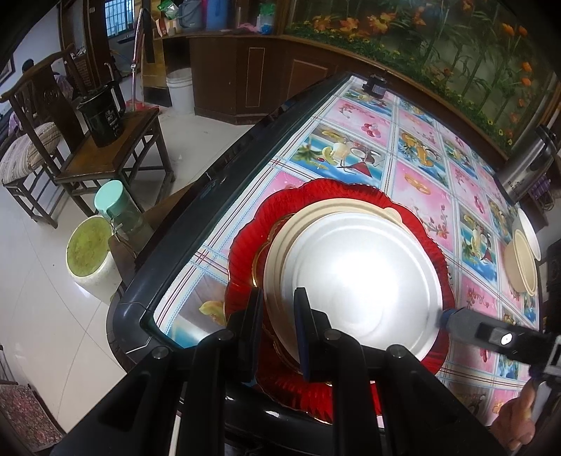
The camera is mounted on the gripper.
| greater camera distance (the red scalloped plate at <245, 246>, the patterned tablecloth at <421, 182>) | the patterned tablecloth |
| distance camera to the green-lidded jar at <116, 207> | 246mm |
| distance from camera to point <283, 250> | 132mm |
